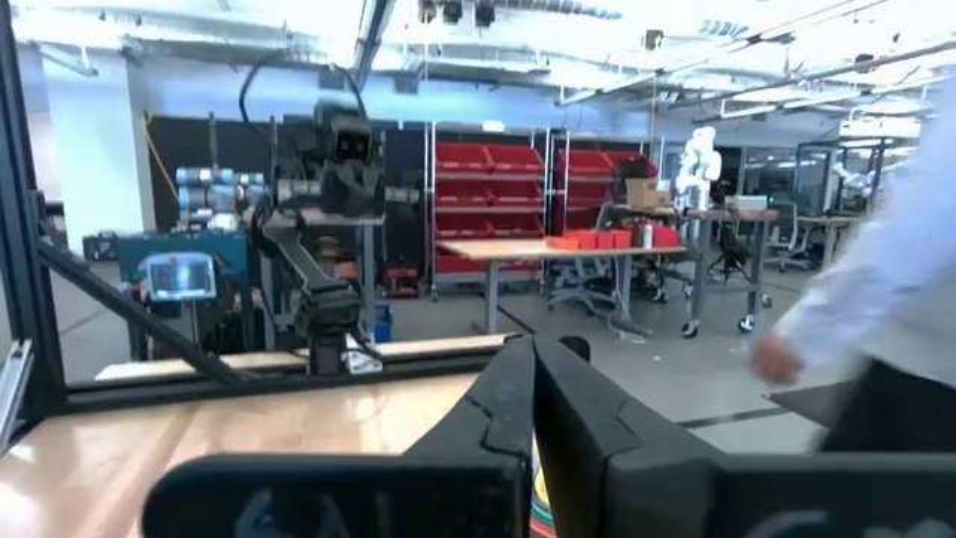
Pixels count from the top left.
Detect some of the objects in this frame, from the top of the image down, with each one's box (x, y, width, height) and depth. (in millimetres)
1. metal shelving rack: [426, 123, 125, 174], 4400 mm
2. red storage bin: [436, 142, 57, 30], 4323 mm
3. red storage bin: [485, 145, 59, 30], 4478 mm
4. cardboard box: [626, 178, 46, 30], 3970 mm
5. red storage bin: [488, 181, 56, 25], 4453 mm
6. red storage bin: [436, 181, 55, 27], 4353 mm
7. office chair: [765, 200, 46, 73], 6015 mm
8. office chair: [547, 200, 68, 114], 4547 mm
9. red storage bin: [487, 214, 57, 25], 4502 mm
10. red storage bin: [435, 214, 56, 25], 4381 mm
11. red storage bin: [653, 224, 28, 24], 3604 mm
12. red storage bin: [563, 230, 36, 20], 3441 mm
13. red storage bin: [606, 230, 27, 20], 3496 mm
14. wooden workbench: [438, 239, 248, 94], 3292 mm
15. wooden workbench: [0, 375, 475, 163], 504 mm

